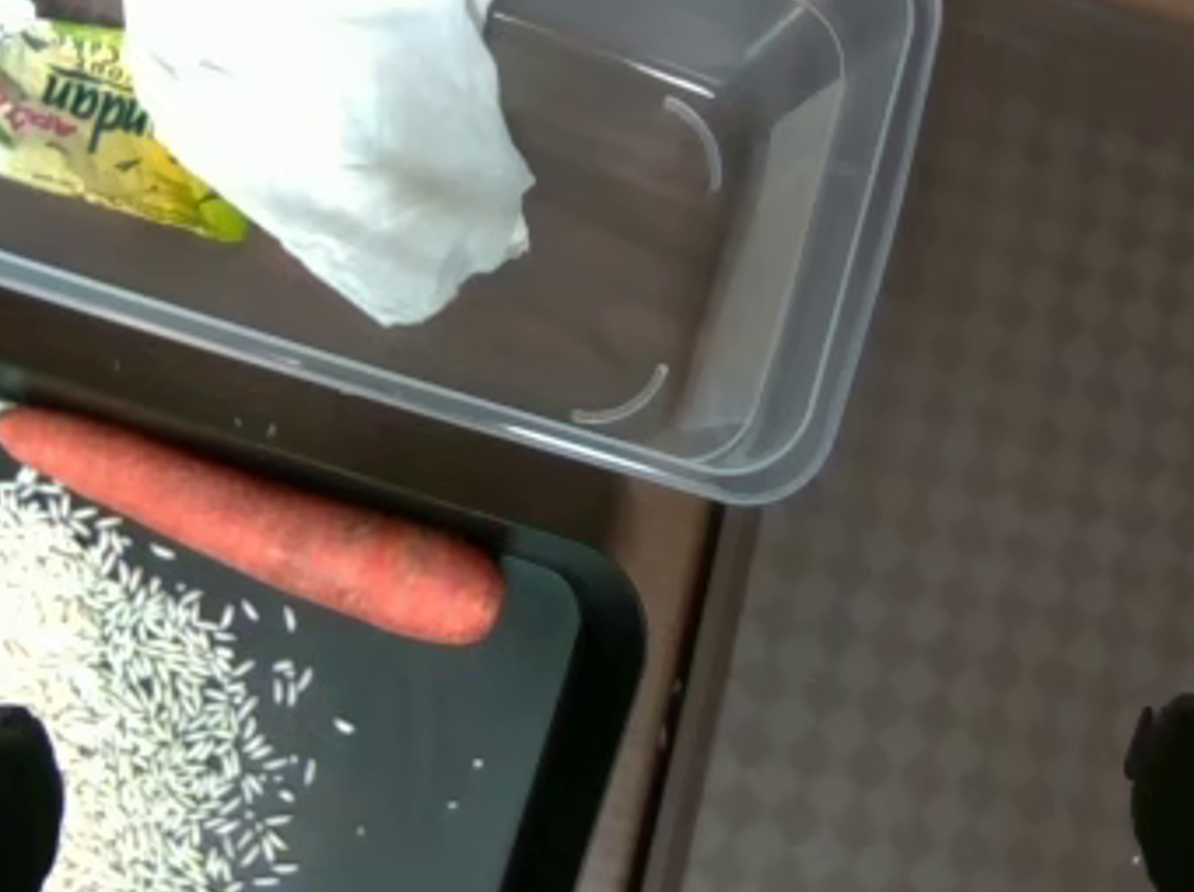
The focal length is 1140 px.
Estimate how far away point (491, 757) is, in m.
0.308
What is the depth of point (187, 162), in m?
0.294
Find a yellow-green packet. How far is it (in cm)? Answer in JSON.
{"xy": [50, 127], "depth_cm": 28.9}
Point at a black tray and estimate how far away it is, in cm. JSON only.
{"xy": [470, 764], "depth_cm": 30.7}
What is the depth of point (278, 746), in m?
0.298
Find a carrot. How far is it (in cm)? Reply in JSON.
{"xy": [369, 564], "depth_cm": 28.3}
